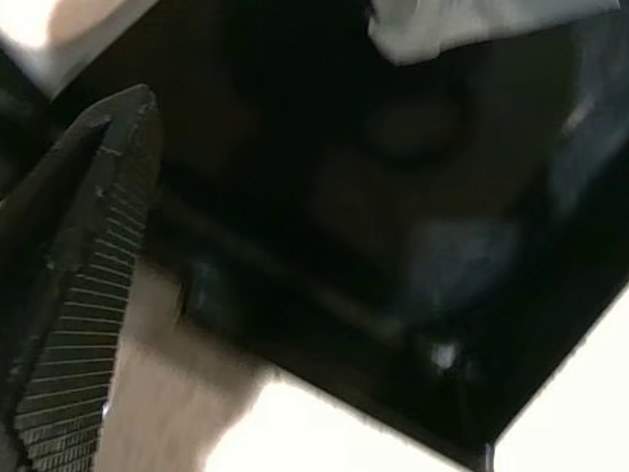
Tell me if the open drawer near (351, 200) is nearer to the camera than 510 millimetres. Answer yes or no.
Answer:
Yes
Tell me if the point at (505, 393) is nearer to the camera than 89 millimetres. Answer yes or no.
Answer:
No
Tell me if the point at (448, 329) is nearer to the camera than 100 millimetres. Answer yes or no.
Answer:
No
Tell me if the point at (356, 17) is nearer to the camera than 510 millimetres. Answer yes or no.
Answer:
Yes
